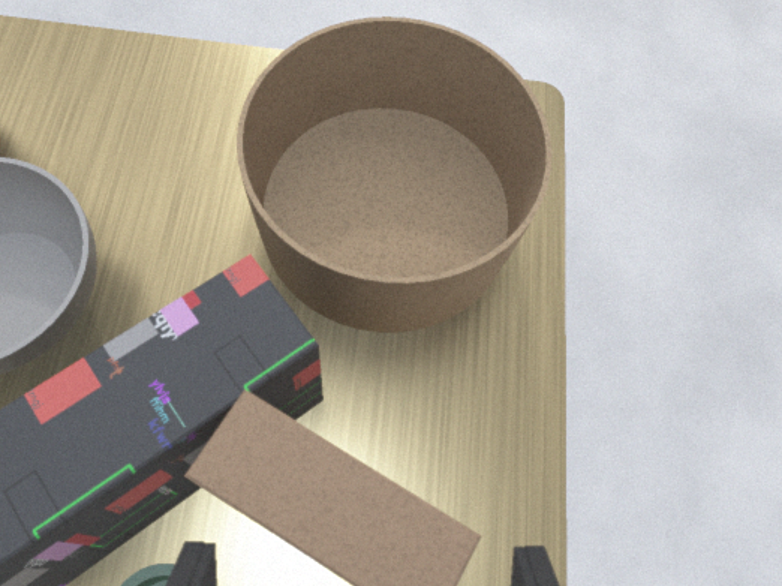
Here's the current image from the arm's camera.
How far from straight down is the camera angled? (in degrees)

23 deg

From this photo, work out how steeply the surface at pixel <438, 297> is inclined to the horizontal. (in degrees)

88 deg

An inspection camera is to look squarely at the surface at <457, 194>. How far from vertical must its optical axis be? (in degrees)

0 deg

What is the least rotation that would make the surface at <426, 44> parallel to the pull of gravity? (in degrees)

2 deg

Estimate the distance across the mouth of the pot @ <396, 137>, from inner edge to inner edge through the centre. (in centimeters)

10.8 cm

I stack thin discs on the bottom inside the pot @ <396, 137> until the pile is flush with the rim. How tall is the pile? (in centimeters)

5.2 cm

